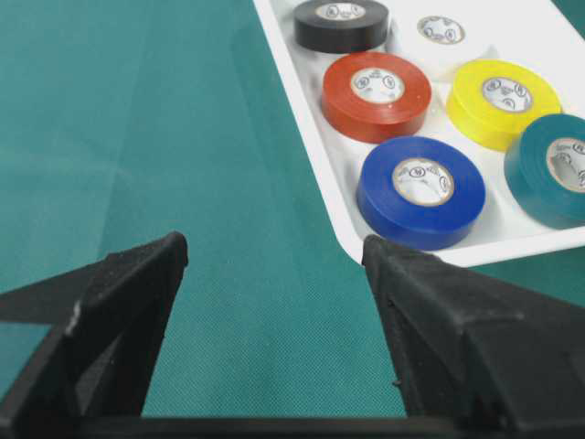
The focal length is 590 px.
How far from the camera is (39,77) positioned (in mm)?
422

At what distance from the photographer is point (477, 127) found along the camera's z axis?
393mm

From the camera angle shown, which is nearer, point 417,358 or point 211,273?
point 417,358

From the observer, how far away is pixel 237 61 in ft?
1.458

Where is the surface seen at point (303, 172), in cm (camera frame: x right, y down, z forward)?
(1.0, -3.6, 38.0)

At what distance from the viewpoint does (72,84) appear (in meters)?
0.420

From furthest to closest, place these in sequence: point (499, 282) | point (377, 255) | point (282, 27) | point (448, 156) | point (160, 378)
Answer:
point (282, 27)
point (448, 156)
point (160, 378)
point (377, 255)
point (499, 282)

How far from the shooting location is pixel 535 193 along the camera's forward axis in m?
0.348

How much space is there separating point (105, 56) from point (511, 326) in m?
0.416

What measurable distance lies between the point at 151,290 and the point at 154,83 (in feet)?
1.089

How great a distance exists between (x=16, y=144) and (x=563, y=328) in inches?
14.62

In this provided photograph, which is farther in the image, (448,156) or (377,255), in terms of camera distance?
(448,156)

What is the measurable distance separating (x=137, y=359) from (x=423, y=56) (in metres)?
0.367

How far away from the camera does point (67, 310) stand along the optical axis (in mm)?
93

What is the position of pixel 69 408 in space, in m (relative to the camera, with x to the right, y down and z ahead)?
(-0.031, 0.026, 0.085)

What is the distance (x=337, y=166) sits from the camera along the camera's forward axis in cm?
38.4

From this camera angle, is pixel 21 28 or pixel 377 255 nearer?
pixel 377 255

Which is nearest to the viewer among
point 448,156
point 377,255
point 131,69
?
point 377,255

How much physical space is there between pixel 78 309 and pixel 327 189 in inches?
9.32

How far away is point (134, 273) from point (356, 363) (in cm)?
20.9

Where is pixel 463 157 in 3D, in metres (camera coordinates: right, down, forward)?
(0.108, -0.044, 0.367)

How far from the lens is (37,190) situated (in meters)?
0.360

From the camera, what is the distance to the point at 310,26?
419 mm
